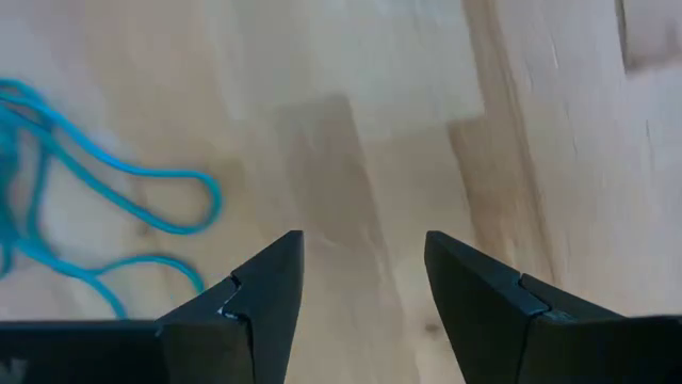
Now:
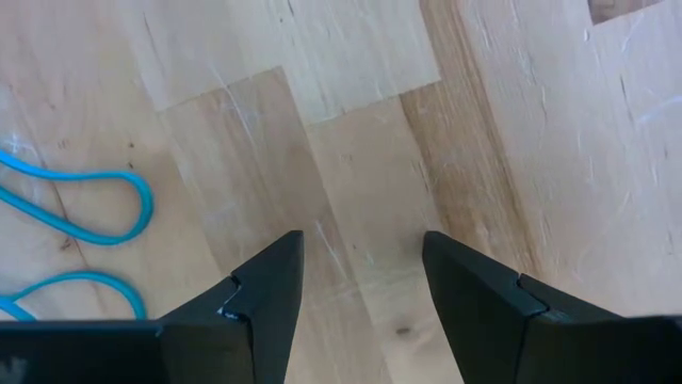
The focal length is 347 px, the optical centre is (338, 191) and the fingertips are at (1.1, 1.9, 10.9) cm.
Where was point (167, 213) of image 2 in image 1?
[233, 210]
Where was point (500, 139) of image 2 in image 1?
[532, 166]
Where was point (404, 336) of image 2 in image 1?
[432, 333]
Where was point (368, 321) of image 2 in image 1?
[401, 317]
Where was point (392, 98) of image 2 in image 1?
[440, 125]
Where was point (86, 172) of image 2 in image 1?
[168, 171]
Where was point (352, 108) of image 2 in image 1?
[404, 130]
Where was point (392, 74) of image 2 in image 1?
[442, 105]
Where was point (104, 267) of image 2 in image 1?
[174, 253]
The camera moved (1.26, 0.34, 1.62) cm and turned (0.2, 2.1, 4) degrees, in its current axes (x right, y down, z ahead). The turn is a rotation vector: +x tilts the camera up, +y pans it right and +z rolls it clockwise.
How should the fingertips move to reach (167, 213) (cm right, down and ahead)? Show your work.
Match in image 1: (233, 210)
Lens distortion: small
With the camera's turn undone = (233, 210) rotated by (-0.2, -2.1, -4) degrees = (221, 219)
Shift in x = 221 − 167 = 54 px
Pixels from centre = 221 − 338 = -117 px
Depth = (focal length × move right − pixels from centre × move ahead) / shift = (347 × 1.26 − (-117) × 1.62) / 54 = (437.22 − (-189.54)) / 54 = 626.76 / 54 = 11.6 cm
Right of the camera = (x − centre x) × depth / focal length = (167 − 338) × 11.6 / 347 = -5.7 cm
Down from the camera = (y − centre y) × depth / focal length = (213 − 191) × 11.6 / 347 = 0.7 cm
From the fingertips = (right, down, depth) − fingertips = (-5.7, 0.7, 11.6) − (1.1, 1.9, 10.9) = (-6.8, -1.2, 0.7) cm
Between the fingers? no
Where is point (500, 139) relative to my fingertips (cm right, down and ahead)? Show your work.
Match in image 1: (532, 166)
Lens distortion: small
With the camera's turn undone = (532, 166) rotated by (-0.2, -2.1, -4) degrees = (513, 155)
Shift in y = 155 − 139 = 16 px
Pixels from centre = 155 − 191 = -36 px
Depth = (focal length × move down − pixels from centre × move ahead) / shift = (347 × 0.34 − (-36) × 1.62) / 16 = (117.98 − (-58.32)) / 16 = 176.3 / 16 = 11.0 cm
Right of the camera = (x − centre x) × depth / focal length = (500 − 338) × 11.0 / 347 = 5.1 cm
Down from the camera = (y − centre y) × depth / focal length = (139 − 191) × 11.0 / 347 = -1.6 cm
From the fingertips = (right, down, depth) − fingertips = (5.1, -1.6, 11.0) − (1.1, 1.9, 10.9) = (4.0, -3.5, 0.1) cm
Between the fingers? no
